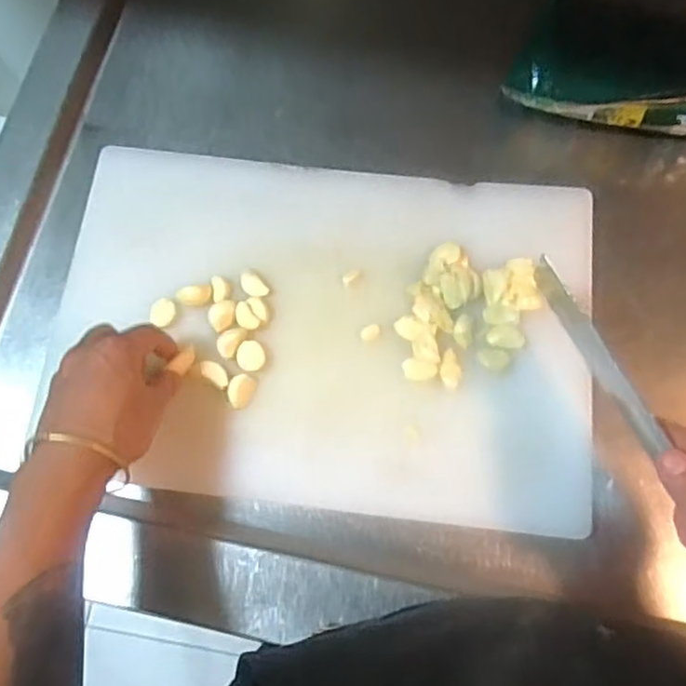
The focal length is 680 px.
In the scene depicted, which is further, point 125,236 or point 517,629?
point 125,236

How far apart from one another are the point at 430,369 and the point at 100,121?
0.398 metres

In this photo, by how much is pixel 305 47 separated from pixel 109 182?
23.7 cm

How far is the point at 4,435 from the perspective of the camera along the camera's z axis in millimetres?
567

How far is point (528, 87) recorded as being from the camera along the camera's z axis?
0.591m

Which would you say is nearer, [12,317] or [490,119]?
[12,317]

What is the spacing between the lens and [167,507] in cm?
57.3

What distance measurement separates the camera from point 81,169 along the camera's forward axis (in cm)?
63.1

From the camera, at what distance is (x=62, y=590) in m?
0.386

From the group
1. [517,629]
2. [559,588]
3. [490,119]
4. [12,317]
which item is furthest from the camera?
[490,119]

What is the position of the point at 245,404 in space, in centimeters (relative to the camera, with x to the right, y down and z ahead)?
(-8.0, 5.0, 55.3)

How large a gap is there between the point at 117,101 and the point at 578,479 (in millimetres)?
546

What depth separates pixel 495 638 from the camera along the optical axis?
31.2cm

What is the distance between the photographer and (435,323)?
0.572 meters

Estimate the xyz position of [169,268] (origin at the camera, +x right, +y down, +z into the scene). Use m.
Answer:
(-0.155, -0.067, 0.606)

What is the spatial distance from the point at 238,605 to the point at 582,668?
0.292 meters

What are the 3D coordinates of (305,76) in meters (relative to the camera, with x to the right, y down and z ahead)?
(-0.037, -0.263, 0.665)

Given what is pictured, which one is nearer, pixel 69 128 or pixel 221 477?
pixel 221 477

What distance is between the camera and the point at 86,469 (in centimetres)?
42.6

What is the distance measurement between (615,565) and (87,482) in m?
0.396

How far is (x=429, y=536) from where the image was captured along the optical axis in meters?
0.537

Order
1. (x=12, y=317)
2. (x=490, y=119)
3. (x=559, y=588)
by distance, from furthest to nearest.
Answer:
1. (x=490, y=119)
2. (x=12, y=317)
3. (x=559, y=588)

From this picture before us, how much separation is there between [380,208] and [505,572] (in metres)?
0.323
